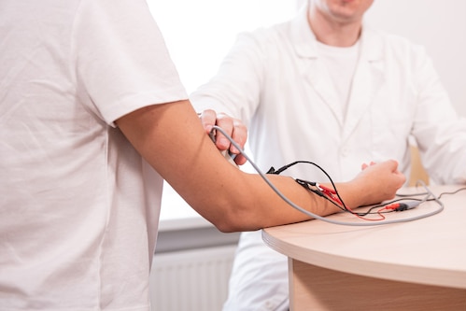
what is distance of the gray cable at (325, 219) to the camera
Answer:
It's 1398 millimetres away.
